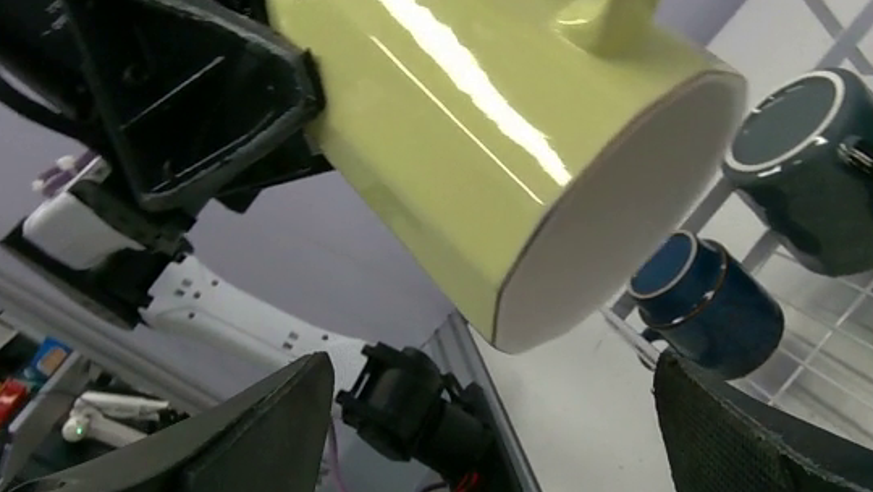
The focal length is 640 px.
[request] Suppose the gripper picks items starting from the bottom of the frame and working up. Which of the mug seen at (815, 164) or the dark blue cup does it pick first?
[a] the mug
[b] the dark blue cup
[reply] b
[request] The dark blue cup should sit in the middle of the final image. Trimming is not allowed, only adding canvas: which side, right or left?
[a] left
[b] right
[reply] b
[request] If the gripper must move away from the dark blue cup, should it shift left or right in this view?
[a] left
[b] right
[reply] a
